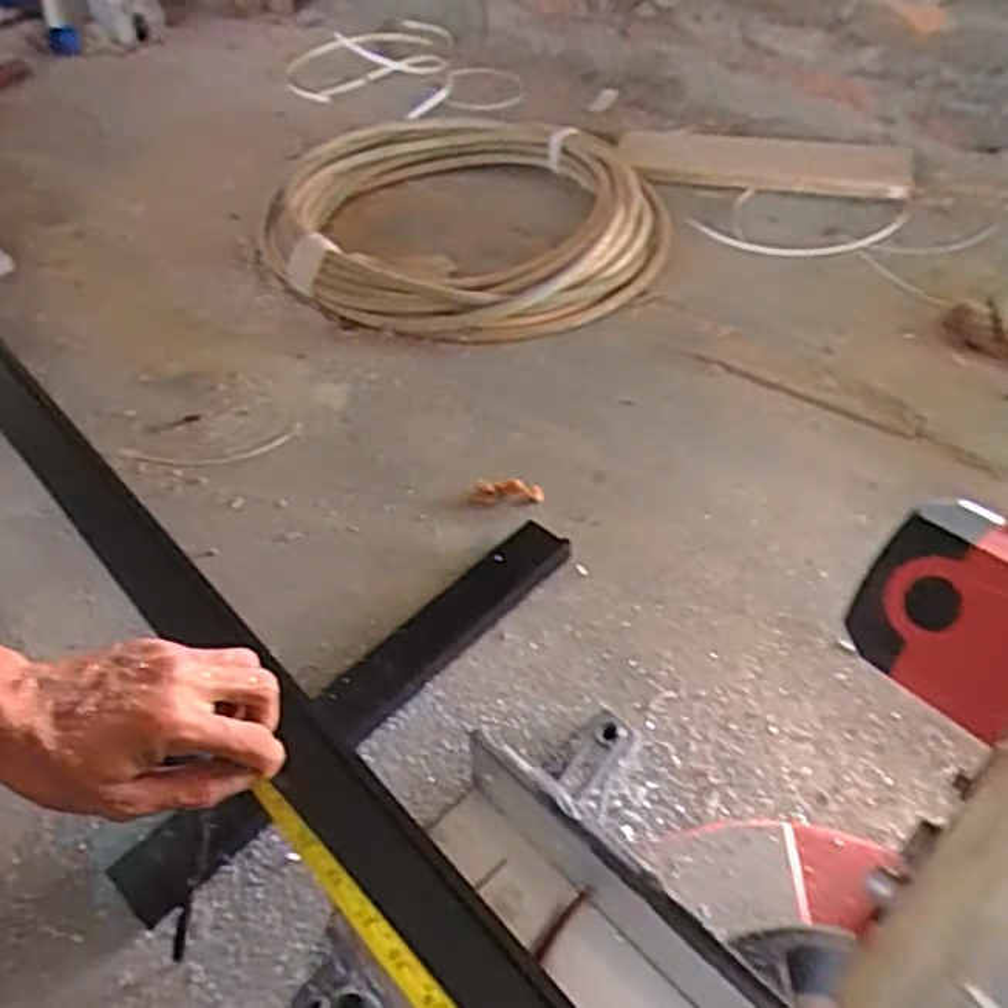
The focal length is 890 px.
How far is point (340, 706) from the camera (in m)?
0.61
